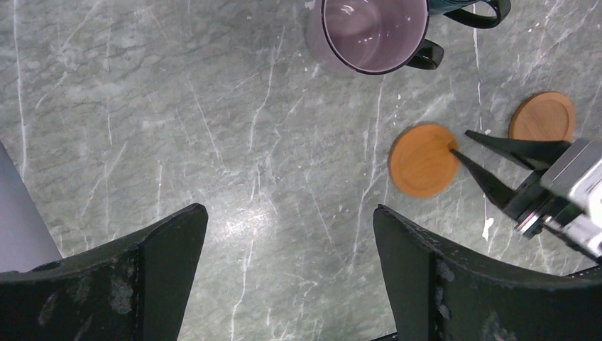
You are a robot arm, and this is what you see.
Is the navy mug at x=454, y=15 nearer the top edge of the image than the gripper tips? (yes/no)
Yes.

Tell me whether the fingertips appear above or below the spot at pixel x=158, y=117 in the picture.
The fingertips appear below the spot at pixel x=158, y=117 in the picture.

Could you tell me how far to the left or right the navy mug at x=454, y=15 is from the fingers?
About 160 millimetres right.

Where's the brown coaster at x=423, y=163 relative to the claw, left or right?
From what I can see, right.

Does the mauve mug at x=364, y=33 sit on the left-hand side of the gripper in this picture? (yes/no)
no

